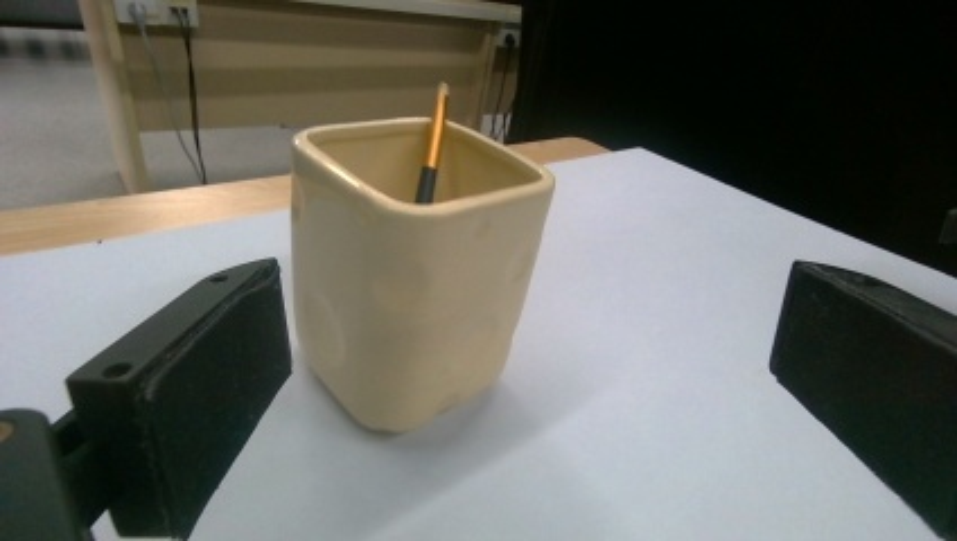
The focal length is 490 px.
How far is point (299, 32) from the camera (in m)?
1.430
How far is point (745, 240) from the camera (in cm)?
45.8
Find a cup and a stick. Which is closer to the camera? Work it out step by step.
Cup: at (416, 276), depth ≈ 16.4 cm
Stick: at (432, 140), depth ≈ 22.4 cm
Depths: 16.4 < 22.4
Closer to the camera: cup
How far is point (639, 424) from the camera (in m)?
0.246
